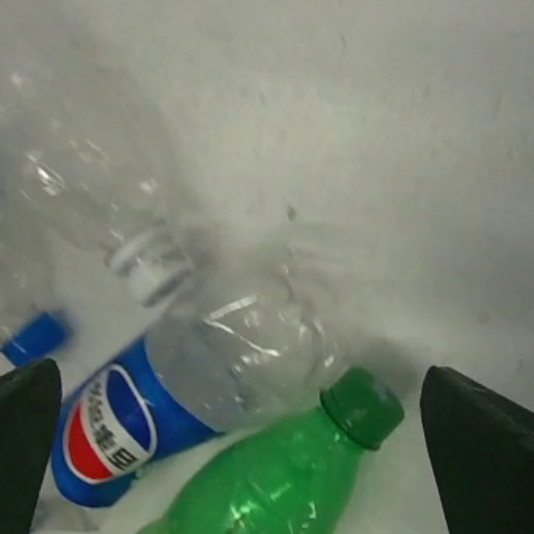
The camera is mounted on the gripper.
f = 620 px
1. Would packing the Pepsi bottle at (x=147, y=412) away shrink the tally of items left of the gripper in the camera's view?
Yes
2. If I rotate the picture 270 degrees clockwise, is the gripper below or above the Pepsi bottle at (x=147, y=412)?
Above
